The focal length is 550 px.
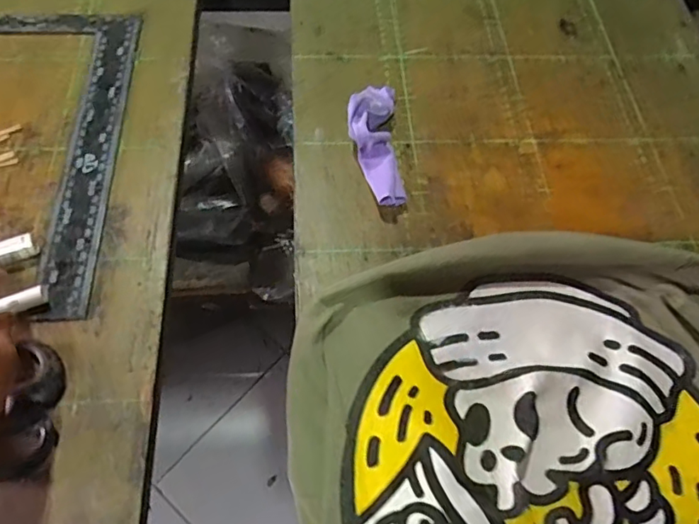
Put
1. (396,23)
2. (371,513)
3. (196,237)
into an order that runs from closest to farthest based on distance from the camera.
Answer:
(371,513) → (396,23) → (196,237)

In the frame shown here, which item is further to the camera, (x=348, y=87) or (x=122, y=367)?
(x=348, y=87)

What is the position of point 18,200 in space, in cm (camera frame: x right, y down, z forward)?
(-25.1, -4.7, 41.2)

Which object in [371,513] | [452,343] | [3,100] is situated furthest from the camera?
[3,100]

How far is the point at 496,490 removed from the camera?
313 millimetres

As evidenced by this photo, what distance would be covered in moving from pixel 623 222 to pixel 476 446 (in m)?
0.225

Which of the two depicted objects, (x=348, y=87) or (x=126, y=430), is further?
(x=348, y=87)

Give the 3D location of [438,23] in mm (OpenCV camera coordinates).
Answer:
(88, -238, 547)

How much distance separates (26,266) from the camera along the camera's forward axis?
38.3 cm

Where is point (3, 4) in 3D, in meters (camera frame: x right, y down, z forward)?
(-0.336, -0.250, 0.528)

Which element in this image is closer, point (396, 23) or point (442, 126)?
point (442, 126)

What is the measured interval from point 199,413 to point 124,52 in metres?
0.970

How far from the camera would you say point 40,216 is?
406mm

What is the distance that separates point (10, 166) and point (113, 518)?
28.5cm

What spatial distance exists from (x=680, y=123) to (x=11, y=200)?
0.559 meters

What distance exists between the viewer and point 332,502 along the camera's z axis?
303mm

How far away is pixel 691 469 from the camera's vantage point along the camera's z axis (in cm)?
33.2

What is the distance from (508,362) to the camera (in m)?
0.359

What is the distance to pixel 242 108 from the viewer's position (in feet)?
3.855

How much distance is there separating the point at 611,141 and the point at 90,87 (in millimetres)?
453

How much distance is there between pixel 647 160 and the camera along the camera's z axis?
0.462 meters

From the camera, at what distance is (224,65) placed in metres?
1.174

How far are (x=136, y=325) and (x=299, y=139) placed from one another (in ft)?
0.646
